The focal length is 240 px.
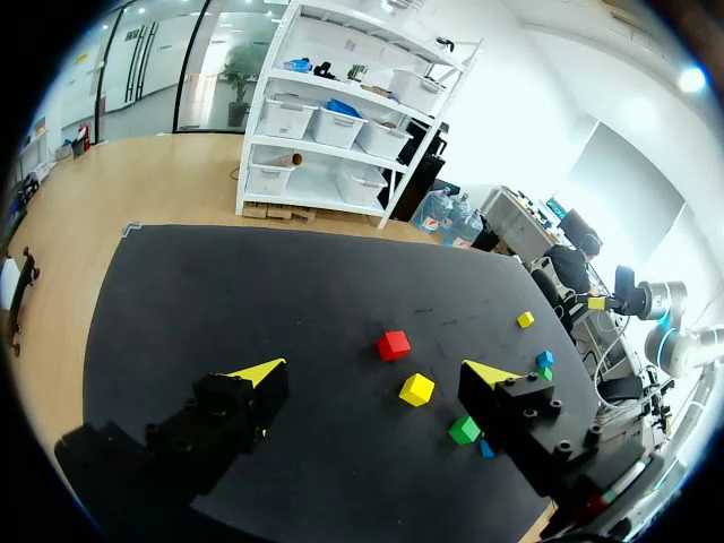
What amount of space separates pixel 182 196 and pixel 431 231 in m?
2.048

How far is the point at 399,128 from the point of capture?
142.1 cm

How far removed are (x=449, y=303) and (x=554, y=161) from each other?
3164 mm

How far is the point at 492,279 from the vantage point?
1.997 feet

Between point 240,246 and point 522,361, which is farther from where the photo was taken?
point 522,361

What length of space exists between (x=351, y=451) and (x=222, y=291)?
254 mm

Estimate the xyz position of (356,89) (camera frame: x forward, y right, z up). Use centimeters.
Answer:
(102.6, -8.9, 104.0)

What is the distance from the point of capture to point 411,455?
227mm

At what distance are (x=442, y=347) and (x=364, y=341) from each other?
0.454 feet

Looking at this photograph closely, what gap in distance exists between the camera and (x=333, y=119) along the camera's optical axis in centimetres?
109.6

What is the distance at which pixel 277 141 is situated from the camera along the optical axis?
3.538ft

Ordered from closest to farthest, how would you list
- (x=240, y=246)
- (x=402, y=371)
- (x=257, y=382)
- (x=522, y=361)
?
(x=257, y=382) → (x=402, y=371) → (x=240, y=246) → (x=522, y=361)

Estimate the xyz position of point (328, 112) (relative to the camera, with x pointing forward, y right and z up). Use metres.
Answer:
(1.058, -0.241, 0.893)

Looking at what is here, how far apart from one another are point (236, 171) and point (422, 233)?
169.5cm

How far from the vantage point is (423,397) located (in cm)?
26.1

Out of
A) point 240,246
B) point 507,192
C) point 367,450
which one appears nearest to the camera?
point 367,450

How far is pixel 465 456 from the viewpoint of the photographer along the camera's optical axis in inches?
9.61

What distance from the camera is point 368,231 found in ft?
5.675

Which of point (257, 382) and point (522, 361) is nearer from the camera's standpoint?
point (257, 382)

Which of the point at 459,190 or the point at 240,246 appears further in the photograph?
the point at 459,190

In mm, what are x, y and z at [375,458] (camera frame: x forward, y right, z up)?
(213, 2, -206)

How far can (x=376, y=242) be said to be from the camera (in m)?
0.484

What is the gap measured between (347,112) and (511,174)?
2.102m
